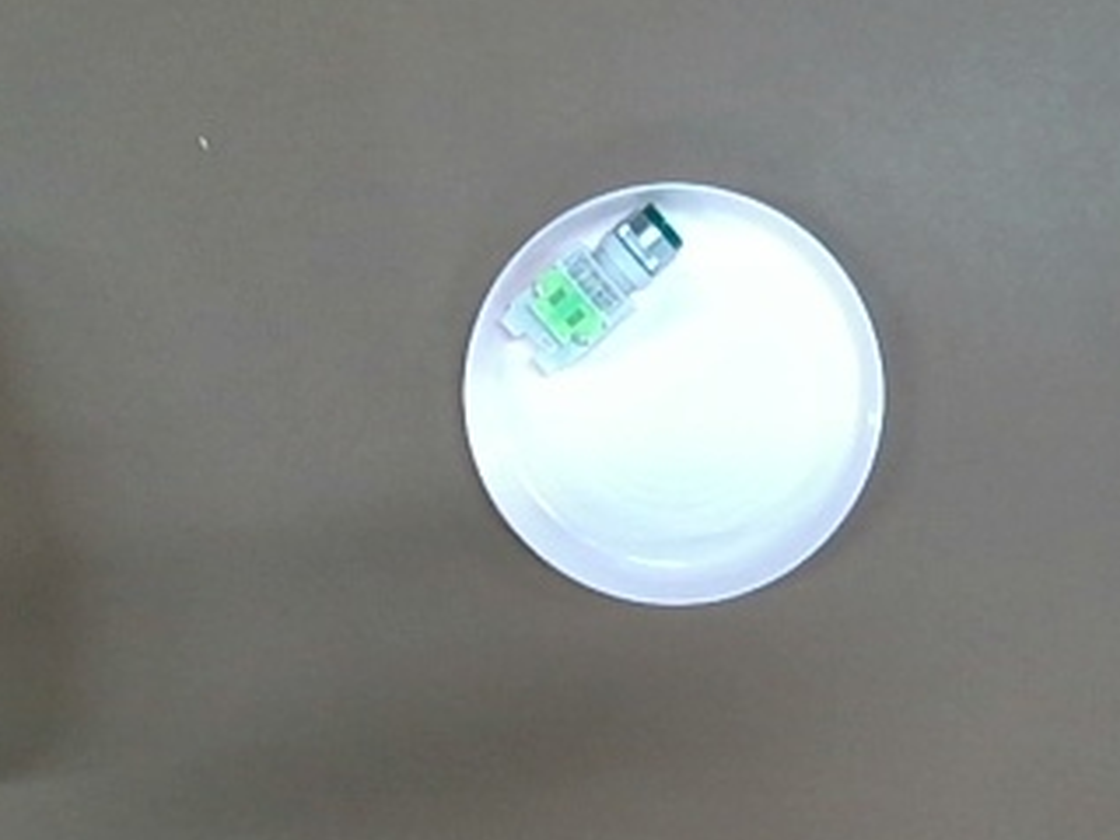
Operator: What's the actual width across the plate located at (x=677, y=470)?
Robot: Best guess: 18.5 cm.
